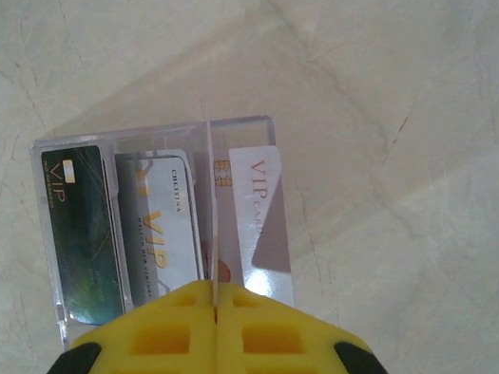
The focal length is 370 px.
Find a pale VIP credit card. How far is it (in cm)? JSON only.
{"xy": [156, 195], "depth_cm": 16.4}
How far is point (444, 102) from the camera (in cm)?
22.1
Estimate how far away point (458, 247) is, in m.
0.229
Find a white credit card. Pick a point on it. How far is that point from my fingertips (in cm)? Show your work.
Where the fingertips would meet: at (216, 304), depth ≈ 9.3 cm
White credit card: at (254, 242), depth ≈ 15.8 cm
Forward = object depth - fingertip depth = 15.8 - 9.3 = 6.5 cm
Right of the fingertips ≈ 1.7 cm
Down from the fingertips ≈ -0.2 cm
Total distance = √(forward² + right² + down²) = √(6.5² + 1.7² + (-0.2)²) = 6.7 cm
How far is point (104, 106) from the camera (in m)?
0.203
